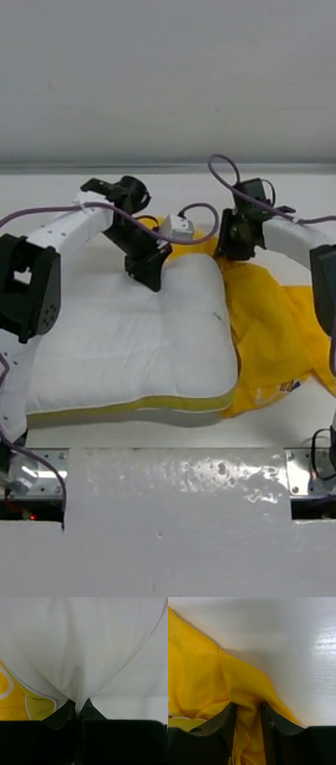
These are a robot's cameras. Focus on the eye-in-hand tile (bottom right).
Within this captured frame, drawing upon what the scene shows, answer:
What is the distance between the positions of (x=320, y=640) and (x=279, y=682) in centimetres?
5.4

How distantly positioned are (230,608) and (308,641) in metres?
0.083

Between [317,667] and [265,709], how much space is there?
0.065 meters

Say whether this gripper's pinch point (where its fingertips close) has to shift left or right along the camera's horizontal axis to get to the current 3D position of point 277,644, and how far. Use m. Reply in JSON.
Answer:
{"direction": "right", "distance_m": 0.029}

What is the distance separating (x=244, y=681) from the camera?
13.4cm

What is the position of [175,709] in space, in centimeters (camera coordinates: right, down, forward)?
(-10.2, 3.8, 18.0)

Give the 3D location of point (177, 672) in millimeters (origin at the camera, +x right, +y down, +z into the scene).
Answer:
(-95, -10, 172)

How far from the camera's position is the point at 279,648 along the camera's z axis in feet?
0.448

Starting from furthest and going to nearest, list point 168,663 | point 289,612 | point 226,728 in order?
point 168,663
point 289,612
point 226,728

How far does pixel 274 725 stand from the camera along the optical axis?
0.081 meters

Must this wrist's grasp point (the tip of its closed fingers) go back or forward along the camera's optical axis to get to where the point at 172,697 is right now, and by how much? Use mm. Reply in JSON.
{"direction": "forward", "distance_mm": 34}

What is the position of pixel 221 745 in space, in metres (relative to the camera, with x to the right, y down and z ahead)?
(-0.015, 0.033, 0.068)

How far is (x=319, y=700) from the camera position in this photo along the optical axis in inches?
5.51

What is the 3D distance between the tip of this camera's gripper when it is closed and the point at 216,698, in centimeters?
4.0

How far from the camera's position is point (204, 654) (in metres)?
0.152

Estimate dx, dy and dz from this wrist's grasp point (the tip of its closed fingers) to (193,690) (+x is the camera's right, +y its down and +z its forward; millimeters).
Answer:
(-66, -13, 16)

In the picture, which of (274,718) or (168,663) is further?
(168,663)

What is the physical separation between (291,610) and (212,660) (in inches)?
3.64

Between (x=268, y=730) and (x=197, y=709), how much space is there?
11.5 cm

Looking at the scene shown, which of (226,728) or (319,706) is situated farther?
(319,706)

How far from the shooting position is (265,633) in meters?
0.136

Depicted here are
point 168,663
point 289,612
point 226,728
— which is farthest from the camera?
point 168,663

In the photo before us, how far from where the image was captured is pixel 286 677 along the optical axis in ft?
0.469

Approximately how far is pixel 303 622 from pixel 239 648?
0.067 m

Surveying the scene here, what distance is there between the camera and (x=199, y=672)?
6.21 inches

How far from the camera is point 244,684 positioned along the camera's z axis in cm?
13.4

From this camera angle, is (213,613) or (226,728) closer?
(226,728)
